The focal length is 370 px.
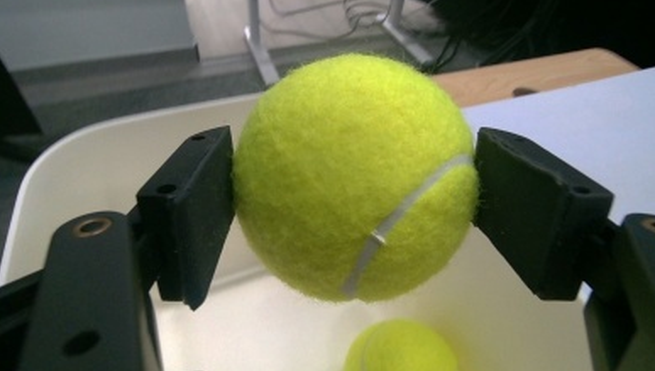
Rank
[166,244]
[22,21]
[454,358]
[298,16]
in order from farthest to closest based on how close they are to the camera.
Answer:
[298,16] > [22,21] > [454,358] > [166,244]

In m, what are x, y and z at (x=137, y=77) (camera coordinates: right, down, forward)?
(-0.797, -0.456, 1.532)

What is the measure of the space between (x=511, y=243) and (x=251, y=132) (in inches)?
2.85

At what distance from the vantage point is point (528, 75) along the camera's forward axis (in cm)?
55.9

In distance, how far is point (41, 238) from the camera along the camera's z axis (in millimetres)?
149

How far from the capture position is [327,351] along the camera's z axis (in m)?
0.25

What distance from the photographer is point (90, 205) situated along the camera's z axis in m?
0.18

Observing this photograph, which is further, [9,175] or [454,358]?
[9,175]

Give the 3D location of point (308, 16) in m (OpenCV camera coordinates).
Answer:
(-0.105, -0.959, 2.064)

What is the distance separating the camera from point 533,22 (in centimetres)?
143.6

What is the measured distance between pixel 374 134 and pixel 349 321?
0.675ft

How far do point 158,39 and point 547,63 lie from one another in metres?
1.47

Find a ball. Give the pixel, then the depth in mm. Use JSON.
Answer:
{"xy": [356, 177], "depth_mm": 85}

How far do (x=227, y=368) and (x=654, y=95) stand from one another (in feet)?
2.12

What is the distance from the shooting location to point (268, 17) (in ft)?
6.55

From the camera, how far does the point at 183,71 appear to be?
159.3 centimetres

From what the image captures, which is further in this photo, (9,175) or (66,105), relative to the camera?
(66,105)

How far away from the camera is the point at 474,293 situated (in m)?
0.18
